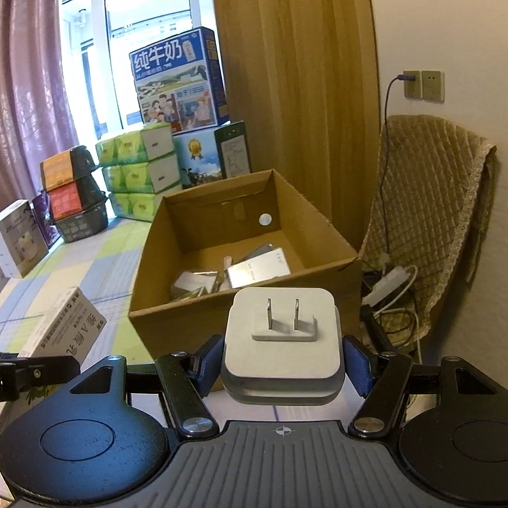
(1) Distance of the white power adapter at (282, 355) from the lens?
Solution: That's 0.121m.
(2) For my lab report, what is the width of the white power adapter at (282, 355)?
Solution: Approximately 0.051m.
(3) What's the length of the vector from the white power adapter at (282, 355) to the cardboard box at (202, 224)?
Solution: Somewhere around 0.463m.
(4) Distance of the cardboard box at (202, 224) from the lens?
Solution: I'd say 0.540m.
